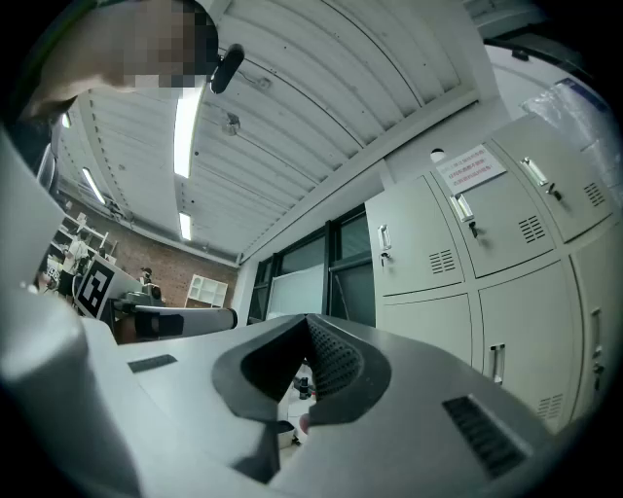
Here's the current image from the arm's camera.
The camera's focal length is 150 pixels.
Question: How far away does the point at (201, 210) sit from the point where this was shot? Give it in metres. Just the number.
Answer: 2.49

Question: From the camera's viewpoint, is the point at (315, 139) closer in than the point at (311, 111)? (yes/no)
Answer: No

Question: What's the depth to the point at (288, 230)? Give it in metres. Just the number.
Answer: 2.42

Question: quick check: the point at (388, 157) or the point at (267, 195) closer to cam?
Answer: point at (388, 157)

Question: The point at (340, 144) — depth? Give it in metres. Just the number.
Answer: 1.36

